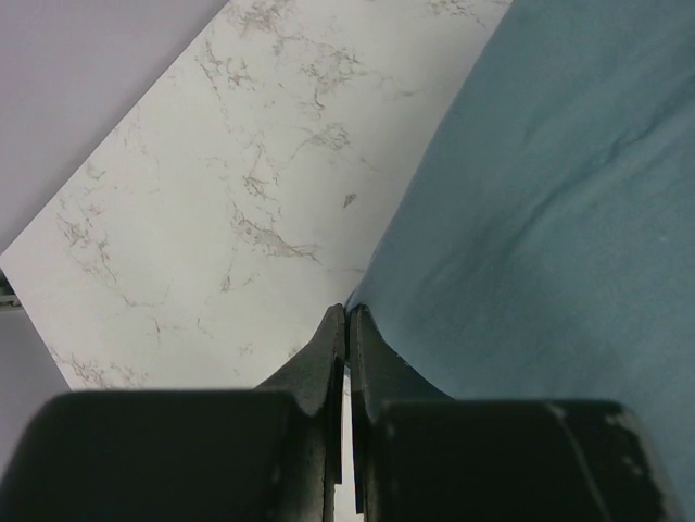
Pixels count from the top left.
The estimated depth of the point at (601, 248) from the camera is 22.5cm.
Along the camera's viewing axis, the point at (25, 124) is 28.9cm out.
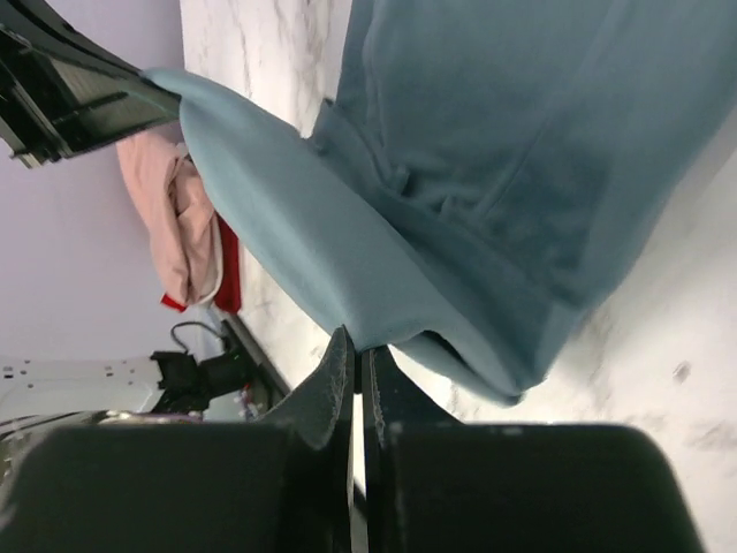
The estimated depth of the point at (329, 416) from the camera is 8.0cm.
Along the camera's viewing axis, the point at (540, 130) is 22.1cm out.
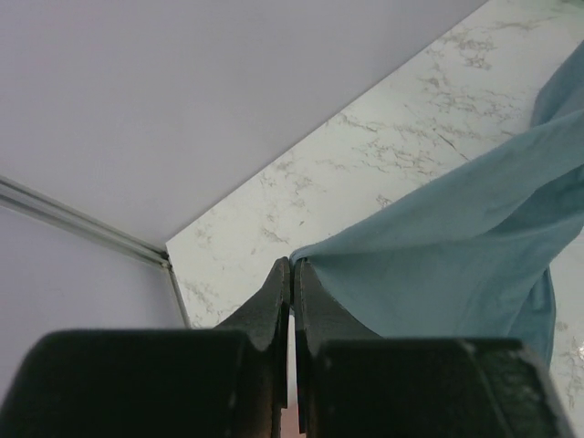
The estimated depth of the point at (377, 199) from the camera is 63.6cm.
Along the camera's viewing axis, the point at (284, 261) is 14.0cm out.
